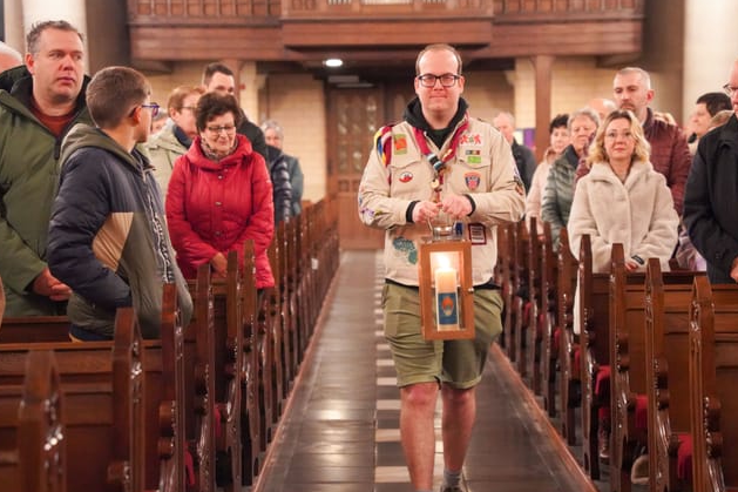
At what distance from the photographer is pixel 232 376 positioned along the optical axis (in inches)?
172

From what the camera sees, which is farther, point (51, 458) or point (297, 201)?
point (297, 201)

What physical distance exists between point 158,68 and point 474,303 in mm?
13405

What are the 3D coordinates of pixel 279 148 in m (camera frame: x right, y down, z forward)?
(-0.82, -0.90, 10.42)

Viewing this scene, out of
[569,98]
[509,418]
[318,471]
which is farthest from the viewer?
[569,98]

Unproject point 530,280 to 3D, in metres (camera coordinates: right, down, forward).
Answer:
(0.98, 0.21, 6.78)

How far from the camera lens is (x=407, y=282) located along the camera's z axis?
3.99 m

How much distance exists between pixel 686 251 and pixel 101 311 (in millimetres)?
3662

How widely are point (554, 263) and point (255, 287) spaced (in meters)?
2.08

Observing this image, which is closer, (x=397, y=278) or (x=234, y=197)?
(x=397, y=278)

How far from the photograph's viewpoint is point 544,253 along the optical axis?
6212 mm

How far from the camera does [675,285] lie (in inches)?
163

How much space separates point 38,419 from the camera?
1.87 meters

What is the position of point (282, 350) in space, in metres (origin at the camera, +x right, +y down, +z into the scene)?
(-0.55, 0.66, 7.09)

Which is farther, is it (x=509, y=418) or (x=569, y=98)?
(x=569, y=98)

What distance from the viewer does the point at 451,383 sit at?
4135mm

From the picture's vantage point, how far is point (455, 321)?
3773mm

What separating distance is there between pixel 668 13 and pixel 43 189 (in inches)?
489

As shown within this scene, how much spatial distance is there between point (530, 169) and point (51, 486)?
25.7ft

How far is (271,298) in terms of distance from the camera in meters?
6.30

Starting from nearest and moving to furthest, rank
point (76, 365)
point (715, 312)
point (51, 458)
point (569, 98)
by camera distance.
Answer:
point (51, 458) → point (76, 365) → point (715, 312) → point (569, 98)

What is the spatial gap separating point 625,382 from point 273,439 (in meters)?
2.19

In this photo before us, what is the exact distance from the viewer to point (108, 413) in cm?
272
